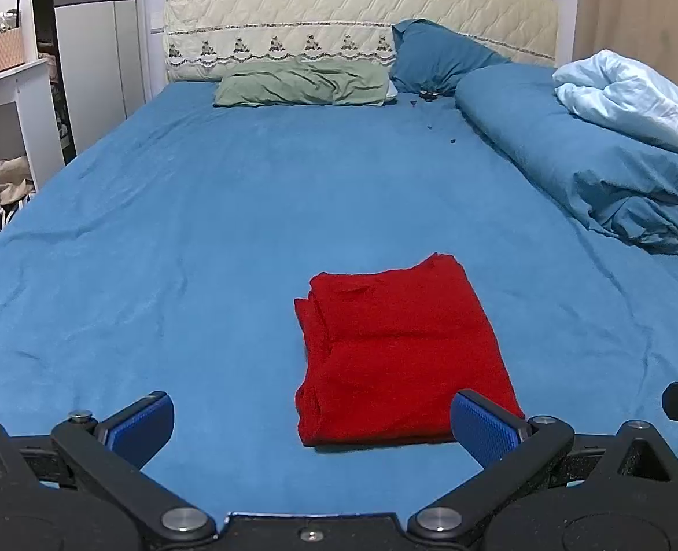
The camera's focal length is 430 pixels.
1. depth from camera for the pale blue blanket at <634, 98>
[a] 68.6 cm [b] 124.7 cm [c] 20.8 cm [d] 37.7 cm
a
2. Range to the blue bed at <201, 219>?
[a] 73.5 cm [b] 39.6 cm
a
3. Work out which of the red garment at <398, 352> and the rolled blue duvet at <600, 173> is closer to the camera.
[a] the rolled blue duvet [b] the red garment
b
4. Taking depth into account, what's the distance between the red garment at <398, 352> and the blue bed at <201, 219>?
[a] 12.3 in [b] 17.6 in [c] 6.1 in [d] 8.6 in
b
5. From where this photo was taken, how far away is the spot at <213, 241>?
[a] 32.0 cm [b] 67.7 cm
b
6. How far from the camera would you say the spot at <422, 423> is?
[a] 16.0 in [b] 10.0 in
a
